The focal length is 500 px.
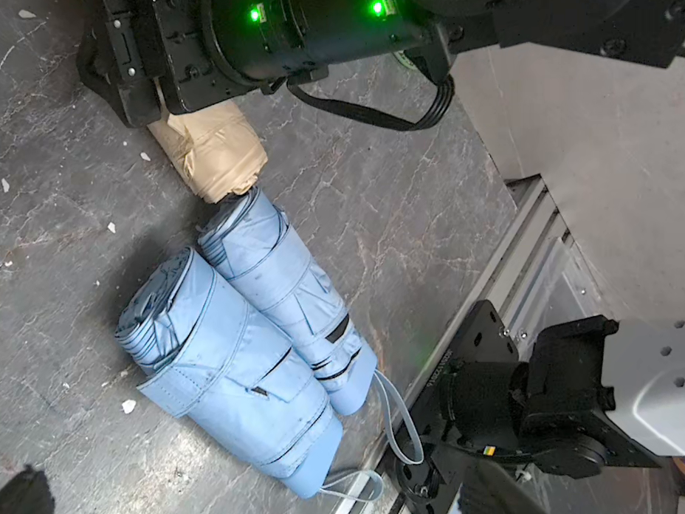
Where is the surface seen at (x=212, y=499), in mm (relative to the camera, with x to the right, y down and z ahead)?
(-81, 137, 302)

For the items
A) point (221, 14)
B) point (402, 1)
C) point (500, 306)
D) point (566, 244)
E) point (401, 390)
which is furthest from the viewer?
point (566, 244)

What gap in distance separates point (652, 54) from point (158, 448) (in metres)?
0.282

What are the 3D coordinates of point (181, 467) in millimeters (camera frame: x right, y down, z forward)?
(-98, 117, 291)

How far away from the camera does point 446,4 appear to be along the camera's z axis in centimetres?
14.9

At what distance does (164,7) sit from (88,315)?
0.162 meters

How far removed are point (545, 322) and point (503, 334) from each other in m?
0.102

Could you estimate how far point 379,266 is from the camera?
440 millimetres

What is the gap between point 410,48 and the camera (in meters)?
0.182

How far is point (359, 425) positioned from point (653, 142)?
441 mm

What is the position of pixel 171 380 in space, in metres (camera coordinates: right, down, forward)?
(-0.092, 0.061, 0.256)

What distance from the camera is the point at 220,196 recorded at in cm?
30.1

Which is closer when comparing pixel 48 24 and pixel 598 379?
pixel 48 24

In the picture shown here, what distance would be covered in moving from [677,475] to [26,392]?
0.811 meters

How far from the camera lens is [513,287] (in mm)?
580

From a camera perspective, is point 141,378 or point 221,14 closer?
point 221,14

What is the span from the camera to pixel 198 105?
0.230 meters

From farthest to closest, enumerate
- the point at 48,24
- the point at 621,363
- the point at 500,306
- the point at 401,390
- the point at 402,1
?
1. the point at 500,306
2. the point at 401,390
3. the point at 621,363
4. the point at 48,24
5. the point at 402,1

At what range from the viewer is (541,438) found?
0.365 meters

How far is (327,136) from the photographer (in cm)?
42.3

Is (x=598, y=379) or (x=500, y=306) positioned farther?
(x=500, y=306)

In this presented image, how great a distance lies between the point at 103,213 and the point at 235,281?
89mm

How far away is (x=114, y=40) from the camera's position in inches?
8.43
